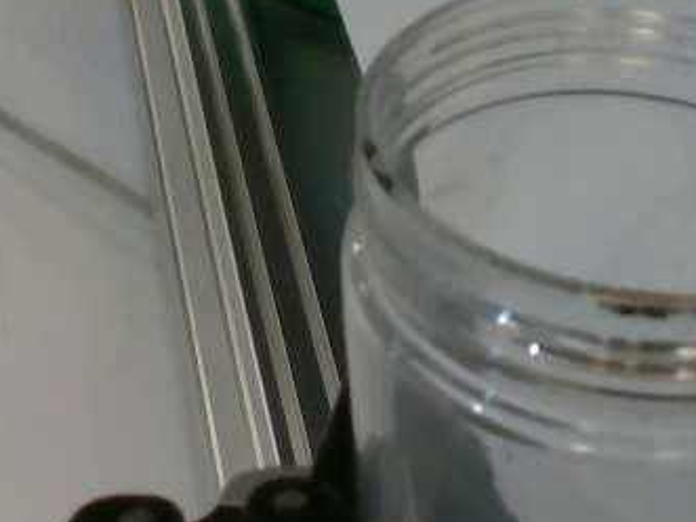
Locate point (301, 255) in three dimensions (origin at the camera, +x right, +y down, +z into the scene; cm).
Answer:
(-2.4, -0.3, 65.1)

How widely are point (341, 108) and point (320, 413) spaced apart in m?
0.40

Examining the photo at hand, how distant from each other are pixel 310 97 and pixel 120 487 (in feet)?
1.30

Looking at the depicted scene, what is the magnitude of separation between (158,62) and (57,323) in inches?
7.21

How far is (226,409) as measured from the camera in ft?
1.92

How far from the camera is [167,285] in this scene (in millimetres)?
671

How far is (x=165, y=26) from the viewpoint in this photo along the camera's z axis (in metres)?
0.74

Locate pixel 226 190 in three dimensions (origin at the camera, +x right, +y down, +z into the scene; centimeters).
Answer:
(-6.2, -3.6, 64.2)

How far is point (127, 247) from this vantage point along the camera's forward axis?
2.275 feet

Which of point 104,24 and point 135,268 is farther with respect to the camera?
point 104,24

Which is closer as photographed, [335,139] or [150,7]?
[150,7]

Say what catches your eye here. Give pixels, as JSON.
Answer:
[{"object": "jar", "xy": [633, 342]}]

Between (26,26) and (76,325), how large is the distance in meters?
0.22

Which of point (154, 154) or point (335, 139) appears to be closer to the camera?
point (154, 154)

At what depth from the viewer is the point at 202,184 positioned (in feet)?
2.15

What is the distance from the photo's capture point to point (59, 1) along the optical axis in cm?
79.5

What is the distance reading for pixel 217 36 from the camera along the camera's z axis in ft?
2.41

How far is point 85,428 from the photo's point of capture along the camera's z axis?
1.967ft
